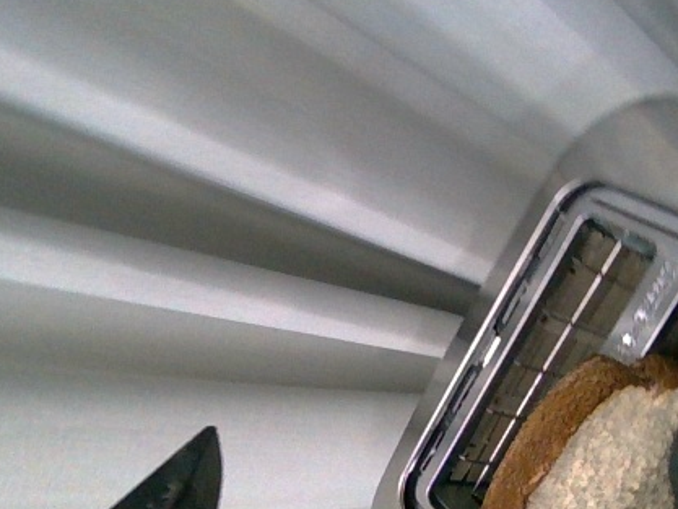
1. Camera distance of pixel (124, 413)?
311 millimetres
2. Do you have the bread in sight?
yes
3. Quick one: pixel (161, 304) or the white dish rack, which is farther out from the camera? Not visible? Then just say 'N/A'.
N/A
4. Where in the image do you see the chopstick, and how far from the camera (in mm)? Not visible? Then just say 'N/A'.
N/A
